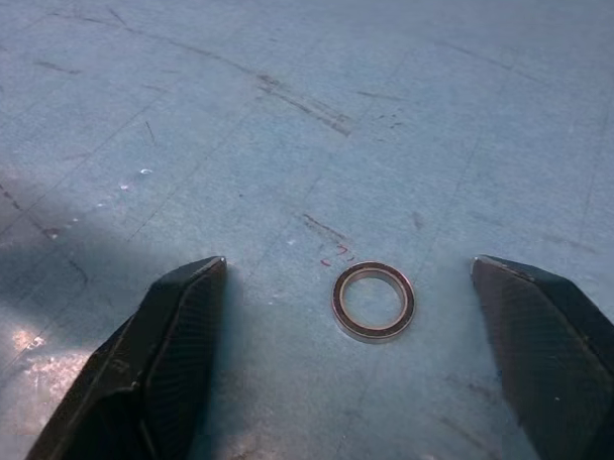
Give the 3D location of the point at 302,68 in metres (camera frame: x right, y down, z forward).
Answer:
(-0.002, -0.066, 0.162)

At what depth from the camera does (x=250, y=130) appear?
0.461 ft

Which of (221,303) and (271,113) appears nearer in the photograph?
(221,303)

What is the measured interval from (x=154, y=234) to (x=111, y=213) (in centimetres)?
1.6

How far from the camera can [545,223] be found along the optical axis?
0.121m

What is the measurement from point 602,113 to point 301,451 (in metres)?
0.160

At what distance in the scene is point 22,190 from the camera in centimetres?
12.4

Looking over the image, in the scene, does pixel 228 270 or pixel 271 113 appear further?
pixel 271 113

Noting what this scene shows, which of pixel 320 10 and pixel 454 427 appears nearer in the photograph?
pixel 454 427

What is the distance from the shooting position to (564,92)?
157 millimetres

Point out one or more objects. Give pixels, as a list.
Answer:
- small metal ring (374, 302)

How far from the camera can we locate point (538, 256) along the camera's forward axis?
4.49 inches

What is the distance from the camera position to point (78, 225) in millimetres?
117

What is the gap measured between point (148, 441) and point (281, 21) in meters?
0.176

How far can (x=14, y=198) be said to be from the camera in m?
0.122

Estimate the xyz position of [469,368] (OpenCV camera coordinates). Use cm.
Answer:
(3.9, 3.3, 9.6)

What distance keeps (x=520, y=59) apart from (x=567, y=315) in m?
0.143

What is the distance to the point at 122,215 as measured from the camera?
12.0cm
